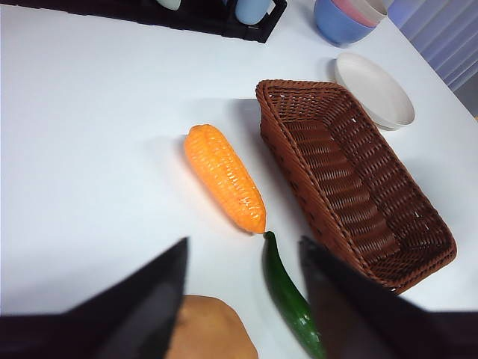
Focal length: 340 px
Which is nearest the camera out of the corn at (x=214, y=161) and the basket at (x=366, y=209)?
The corn, by the look of it.

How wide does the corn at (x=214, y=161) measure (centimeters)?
About 4.3 centimeters, judging by the image.

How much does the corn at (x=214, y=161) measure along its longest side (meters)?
I'd put the corn at (x=214, y=161) at 0.136 meters.

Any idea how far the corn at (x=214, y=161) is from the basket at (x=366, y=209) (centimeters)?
Looks like 23.2 centimeters.

